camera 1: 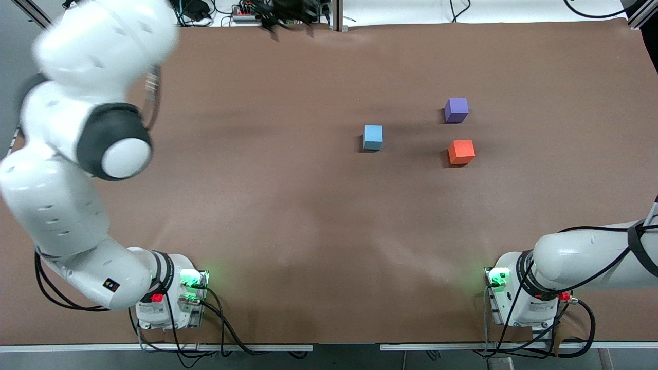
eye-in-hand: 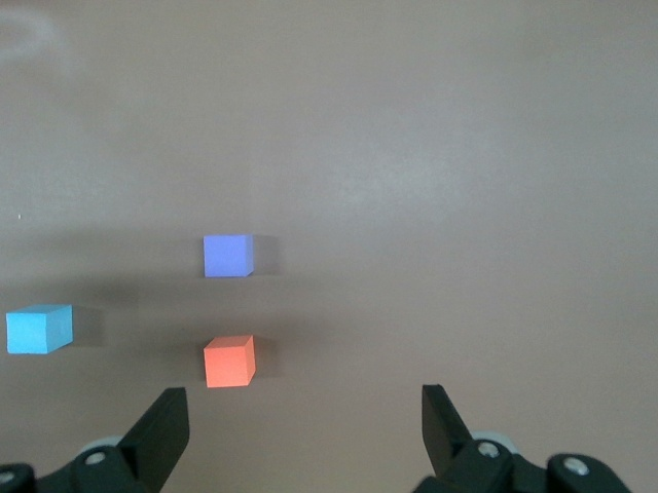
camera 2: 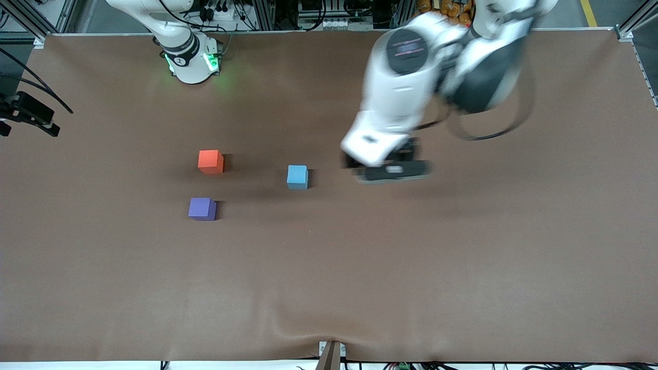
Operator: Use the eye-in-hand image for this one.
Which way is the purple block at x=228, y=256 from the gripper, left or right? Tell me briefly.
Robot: It's left for the purple block at x=228, y=256.
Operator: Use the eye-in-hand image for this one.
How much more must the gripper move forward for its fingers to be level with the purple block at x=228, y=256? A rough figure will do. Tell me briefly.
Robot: About 414 mm along the axis.
